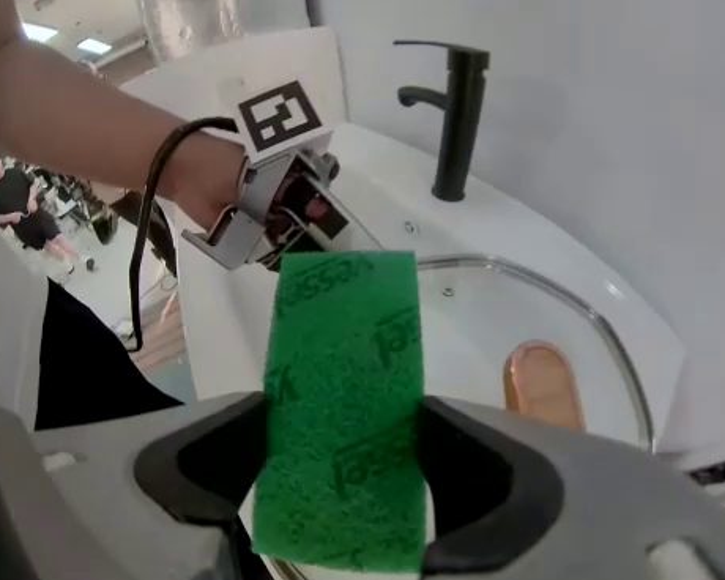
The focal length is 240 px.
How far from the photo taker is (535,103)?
0.201 metres

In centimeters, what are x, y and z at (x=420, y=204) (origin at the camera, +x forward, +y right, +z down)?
(30.1, 7.7, -11.3)

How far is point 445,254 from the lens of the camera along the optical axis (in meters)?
0.281

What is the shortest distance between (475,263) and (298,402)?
207mm

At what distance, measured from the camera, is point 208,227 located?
0.565 ft

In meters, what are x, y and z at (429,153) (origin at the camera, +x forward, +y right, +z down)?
(0.373, 0.120, -0.236)

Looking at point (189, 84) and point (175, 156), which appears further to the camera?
point (189, 84)

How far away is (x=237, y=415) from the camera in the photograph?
6.7cm

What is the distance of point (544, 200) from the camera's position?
0.255 m

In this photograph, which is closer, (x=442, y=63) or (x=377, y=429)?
(x=377, y=429)

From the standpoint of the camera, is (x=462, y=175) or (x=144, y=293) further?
(x=144, y=293)

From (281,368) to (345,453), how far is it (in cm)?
4.2

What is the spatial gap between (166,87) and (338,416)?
622 millimetres

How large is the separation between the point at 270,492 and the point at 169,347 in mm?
1496

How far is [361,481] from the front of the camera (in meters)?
0.080

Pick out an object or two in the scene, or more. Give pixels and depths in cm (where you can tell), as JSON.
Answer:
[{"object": "sponge", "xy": [344, 408], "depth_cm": 8.8}, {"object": "lid", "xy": [579, 320]}]

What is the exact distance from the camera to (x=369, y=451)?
0.274 feet

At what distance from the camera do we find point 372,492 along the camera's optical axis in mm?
78
